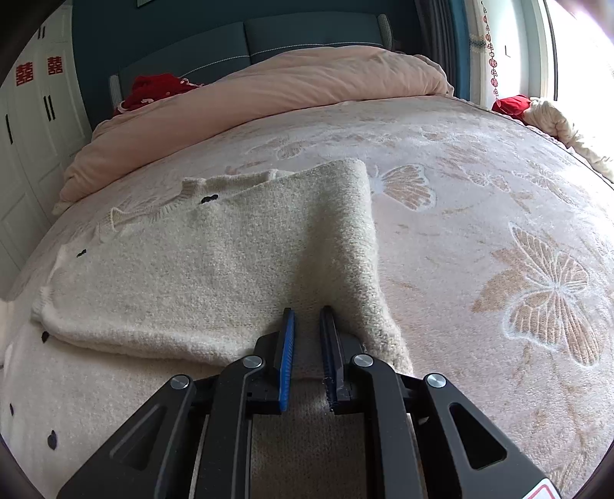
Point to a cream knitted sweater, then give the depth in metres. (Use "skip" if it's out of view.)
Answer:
(215, 268), 0.149 metres
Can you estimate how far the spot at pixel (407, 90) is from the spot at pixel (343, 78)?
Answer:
0.317 metres
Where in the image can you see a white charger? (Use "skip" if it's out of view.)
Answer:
skip
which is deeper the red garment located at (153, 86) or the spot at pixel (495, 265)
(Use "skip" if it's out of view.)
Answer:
The red garment located at (153, 86)
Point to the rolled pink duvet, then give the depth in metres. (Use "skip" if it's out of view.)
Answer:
(268, 95), 0.583 metres
